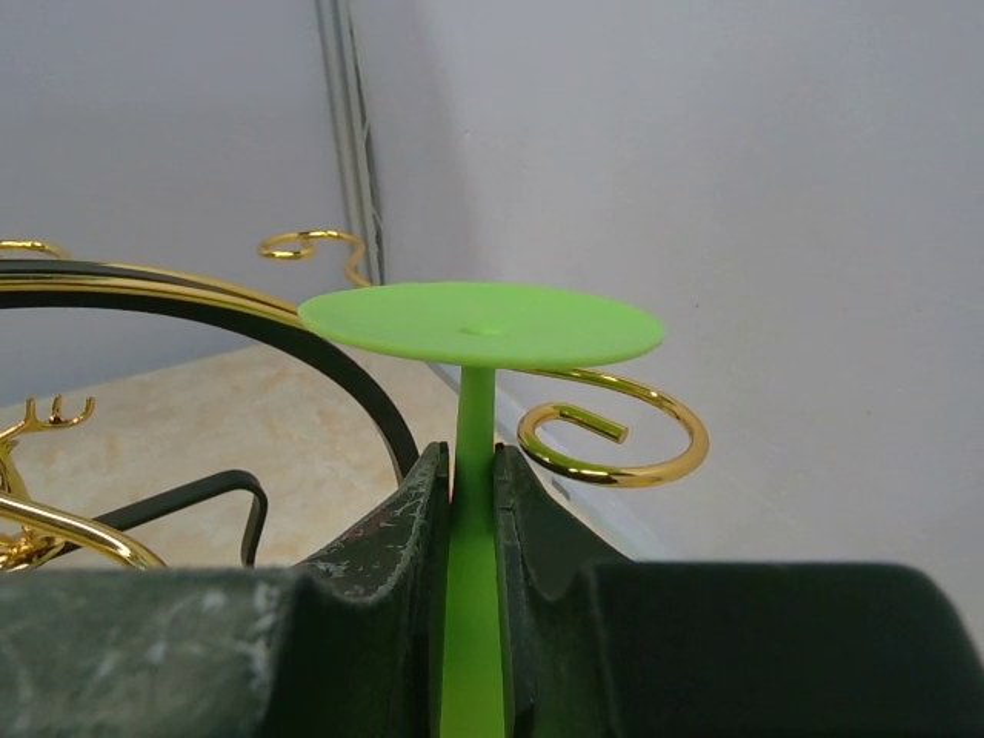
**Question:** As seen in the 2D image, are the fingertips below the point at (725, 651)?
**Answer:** no

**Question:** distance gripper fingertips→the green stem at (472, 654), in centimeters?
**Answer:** about 4.7 centimeters

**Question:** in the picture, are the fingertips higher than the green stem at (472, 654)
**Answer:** yes

